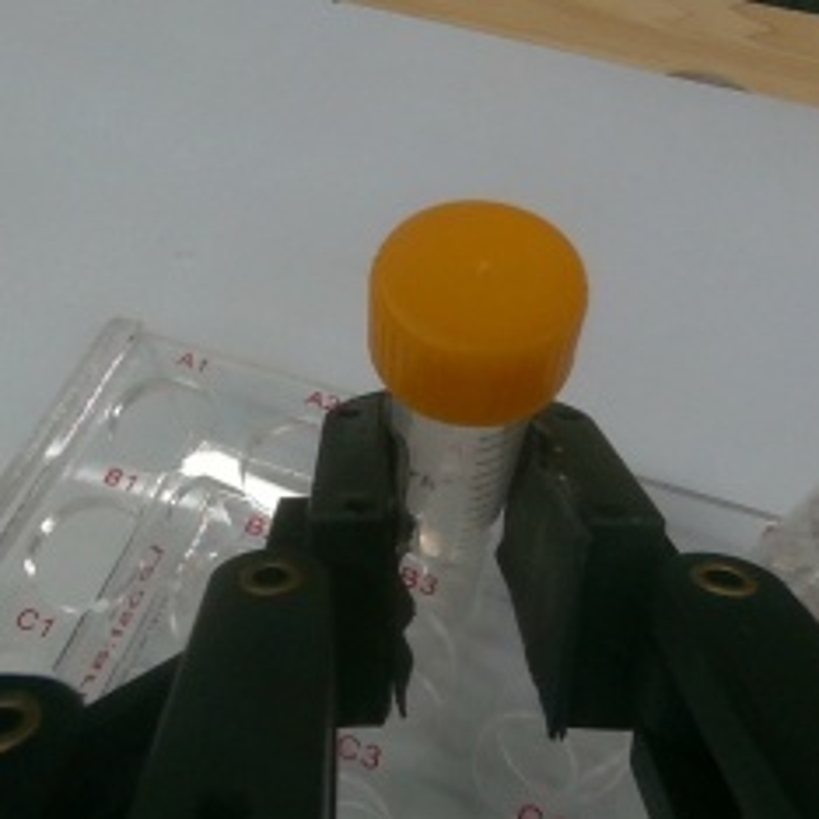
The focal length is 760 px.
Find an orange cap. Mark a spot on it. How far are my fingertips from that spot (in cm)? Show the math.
Where the fingertips would meet: pixel (437, 463), depth ≈ 11.2 cm
Orange cap: pixel (477, 288), depth ≈ 5.9 cm
Ahead = object depth - fingertip depth = 5.9 - 11.2 = -5.3 cm
Right of the fingertips ≈ -0.1 cm
Down from the fingertips ≈ -1.7 cm
Straight-line distance = sqrt(ahead^2 + right^2 + down^2) = sqrt((-5.3)^2 + (-0.1)^2 + (-1.7)^2) = 5.6 cm
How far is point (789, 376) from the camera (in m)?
0.210
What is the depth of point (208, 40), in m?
0.301
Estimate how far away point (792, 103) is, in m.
0.274
